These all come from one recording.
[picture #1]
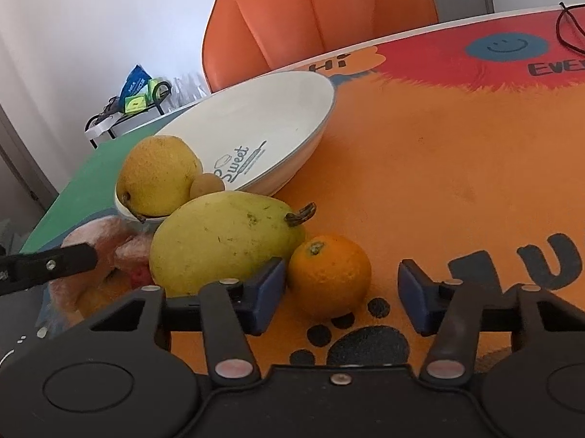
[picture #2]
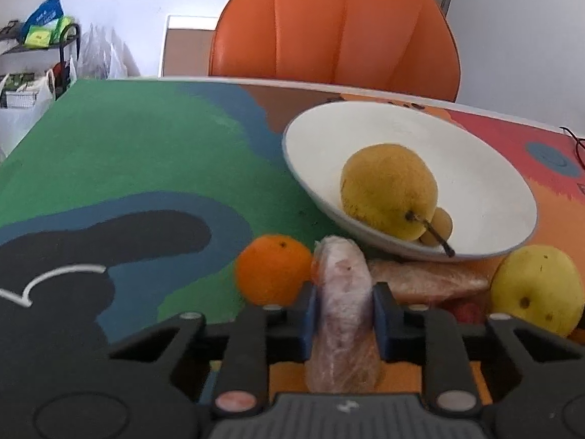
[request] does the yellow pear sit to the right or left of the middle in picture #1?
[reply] Left.
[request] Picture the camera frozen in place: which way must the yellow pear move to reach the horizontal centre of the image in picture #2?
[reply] Left.
